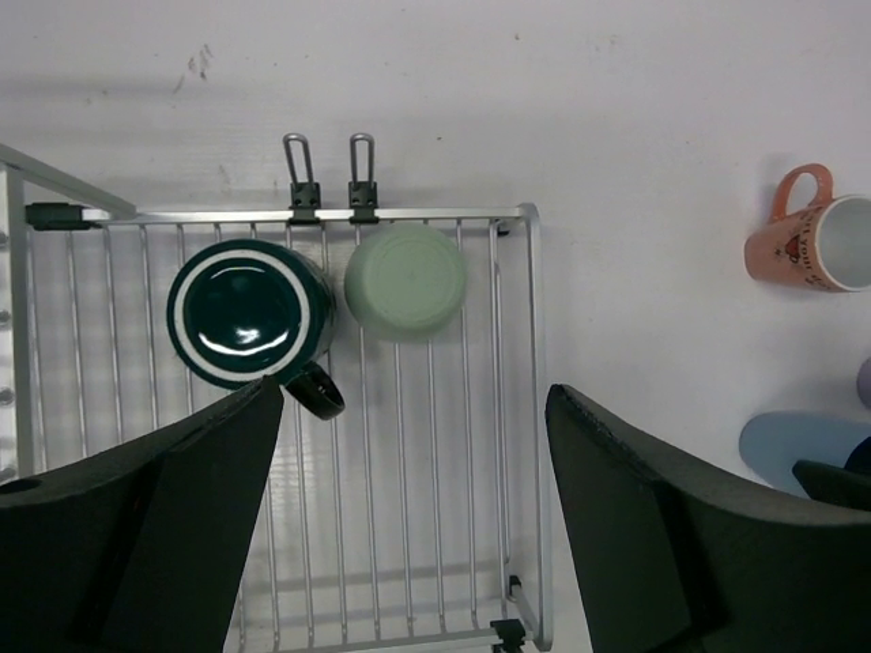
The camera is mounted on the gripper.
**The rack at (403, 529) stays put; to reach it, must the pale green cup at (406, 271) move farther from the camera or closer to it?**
farther

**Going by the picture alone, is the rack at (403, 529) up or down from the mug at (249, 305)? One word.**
down

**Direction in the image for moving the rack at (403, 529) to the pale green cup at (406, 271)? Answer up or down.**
up

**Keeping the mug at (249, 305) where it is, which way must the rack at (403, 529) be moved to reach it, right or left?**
left

